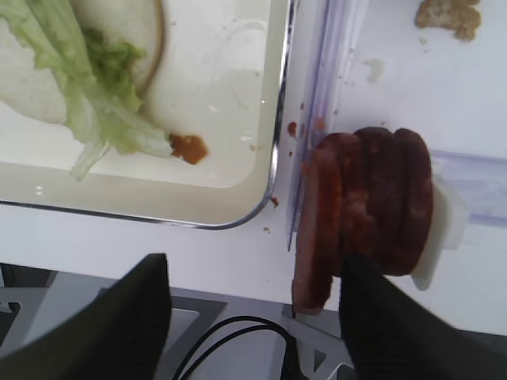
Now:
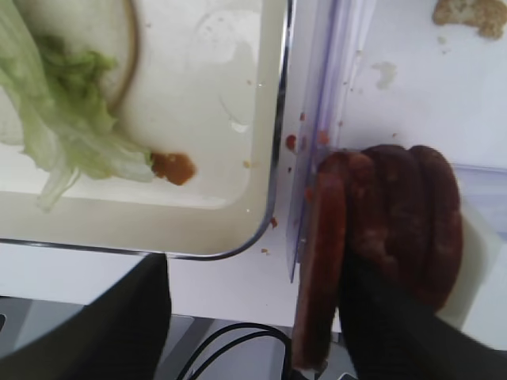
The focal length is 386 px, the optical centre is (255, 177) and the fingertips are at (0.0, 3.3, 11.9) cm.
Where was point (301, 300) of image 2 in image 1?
[303, 253]
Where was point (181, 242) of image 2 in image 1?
[194, 214]
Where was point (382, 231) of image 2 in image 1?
[363, 194]
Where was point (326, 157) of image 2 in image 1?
[322, 138]
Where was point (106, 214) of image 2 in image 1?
[129, 189]
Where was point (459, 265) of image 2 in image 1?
[429, 227]
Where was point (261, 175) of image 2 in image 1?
[265, 157]
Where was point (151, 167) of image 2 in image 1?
[170, 145]
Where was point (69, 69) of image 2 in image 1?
[107, 55]
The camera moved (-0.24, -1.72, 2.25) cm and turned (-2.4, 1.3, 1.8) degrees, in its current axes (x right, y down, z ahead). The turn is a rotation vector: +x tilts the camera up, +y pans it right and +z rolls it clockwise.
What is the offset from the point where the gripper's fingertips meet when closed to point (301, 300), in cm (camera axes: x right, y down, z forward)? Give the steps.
In image 1: (303, 253)
Lens distortion: small
Without the rotation = (303, 253) rotated by (2.4, -1.3, -1.8) degrees = (296, 235)
Shift in y = 235 - 300 = -65 px
Pixels from centre = 235 - 177 = 58 px
Depth = (focal length × move down - pixels from centre × move ahead) / shift = (386 × (-1.72) - 58 × 2.25) / (-65) = (-663.92 - 130.5) / (-65) = -794.42 / (-65) = 12.2 cm
Right of the camera = (x - centre x) × depth / focal length = (301 - 255) × 12.2 / 386 = 1.5 cm
Down from the camera = (y - centre y) × depth / focal length = (300 - 177) × 12.2 / 386 = 3.9 cm
From the fingertips = (right, down, depth) - fingertips = (1.5, 3.9, 12.2) - (0.0, 3.3, 11.9) = (1.5, 0.6, 0.3) cm
Between the fingers? yes
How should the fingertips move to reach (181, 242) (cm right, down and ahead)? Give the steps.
In image 1: (194, 214)
Lens distortion: small
Without the rotation = (194, 214) rotated by (2.4, -1.3, -1.8) degrees = (186, 200)
Shift in y = 200 - 242 = -42 px
Pixels from centre = 200 - 177 = 23 px
Depth = (focal length × move down - pixels from centre × move ahead) / shift = (386 × (-1.72) - 23 × 2.25) / (-42) = (-663.92 - 51.75) / (-42) = -715.67 / (-42) = 17.0 cm
Right of the camera = (x - centre x) × depth / focal length = (181 - 255) × 17.0 / 386 = -3.3 cm
Down from the camera = (y - centre y) × depth / focal length = (242 - 177) × 17.0 / 386 = 2.9 cm
From the fingertips = (right, down, depth) - fingertips = (-3.3, 2.9, 17.0) - (0.0, 3.3, 11.9) = (-3.3, -0.4, 5.1) cm
Between the fingers? no
